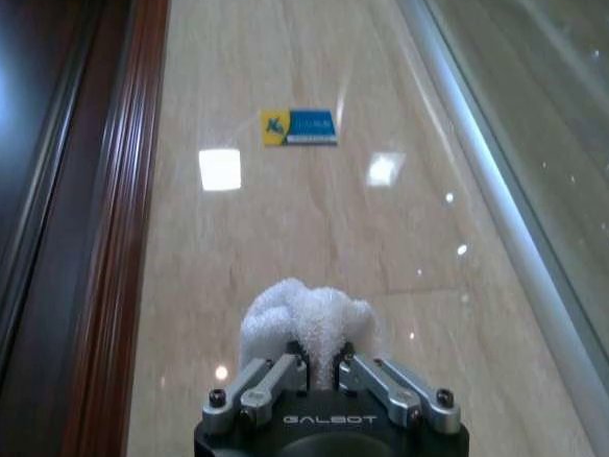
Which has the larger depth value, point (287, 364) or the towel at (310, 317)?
The towel at (310, 317)
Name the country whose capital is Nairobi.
Kenya
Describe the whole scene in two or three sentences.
A black and silver gripper marked GALBOT grips a white towel-like cloth at the bottom of the view. Beyond it is a glossy beige surface with bright light reflections and a flat blue and yellow item. Dark reddish-brown wood trim runs along the left, and a metallic strip runs along the right.
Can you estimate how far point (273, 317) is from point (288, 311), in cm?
~0.9 centimetres
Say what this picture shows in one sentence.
A robot gripper holds a white, fluffy cloth against a shiny beige surface with a small blue and yellow rectangular item on it.
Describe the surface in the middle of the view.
It is a glossy beige surface with faint streaks, like polished stone or tile.
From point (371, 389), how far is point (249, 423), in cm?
~5.4 centimetres
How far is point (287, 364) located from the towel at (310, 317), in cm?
~3.4 centimetres
